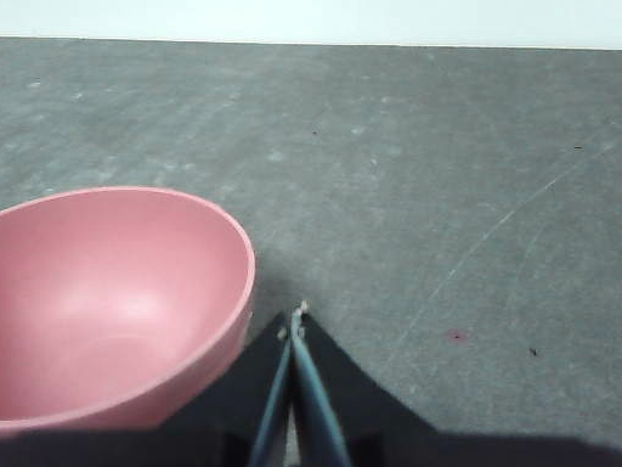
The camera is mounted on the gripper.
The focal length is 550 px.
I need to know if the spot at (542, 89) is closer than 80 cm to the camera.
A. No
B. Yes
B.
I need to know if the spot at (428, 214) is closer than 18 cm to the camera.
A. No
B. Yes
A.
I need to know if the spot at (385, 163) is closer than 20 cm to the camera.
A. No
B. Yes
A.
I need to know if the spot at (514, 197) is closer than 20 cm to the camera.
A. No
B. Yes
A.
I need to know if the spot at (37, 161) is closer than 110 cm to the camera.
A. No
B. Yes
B.
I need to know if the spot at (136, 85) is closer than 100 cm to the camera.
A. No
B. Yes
B.
